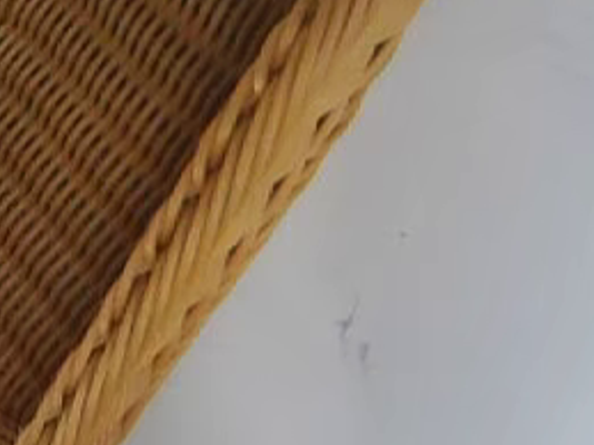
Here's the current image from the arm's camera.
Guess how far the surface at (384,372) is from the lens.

32.1 centimeters

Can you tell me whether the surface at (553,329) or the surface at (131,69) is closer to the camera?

the surface at (553,329)

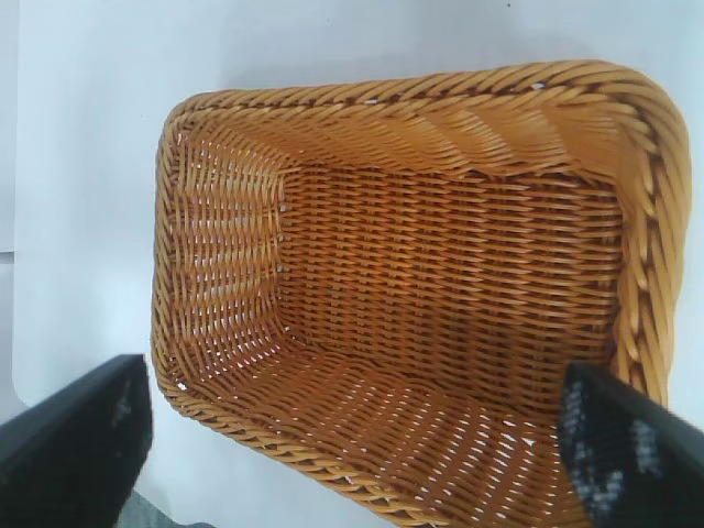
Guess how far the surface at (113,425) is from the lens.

10.3 centimeters

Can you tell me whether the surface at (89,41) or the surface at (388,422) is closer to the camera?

the surface at (388,422)

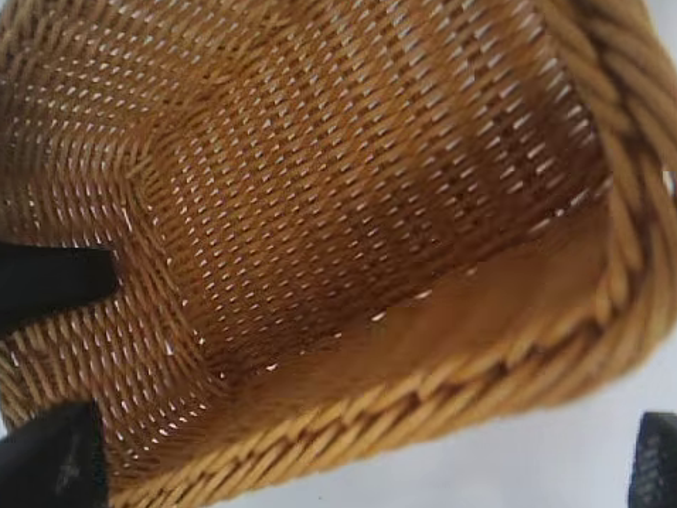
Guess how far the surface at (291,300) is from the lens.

35.9 centimeters

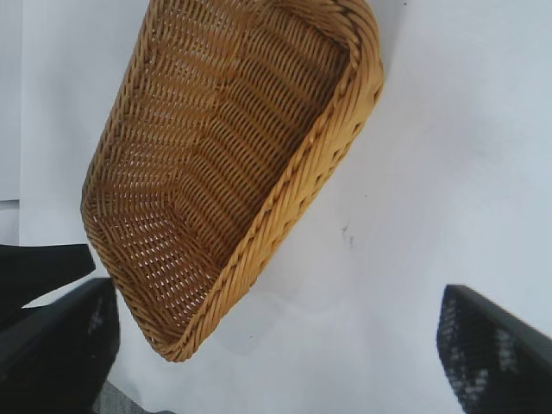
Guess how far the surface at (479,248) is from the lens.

26.8 centimeters

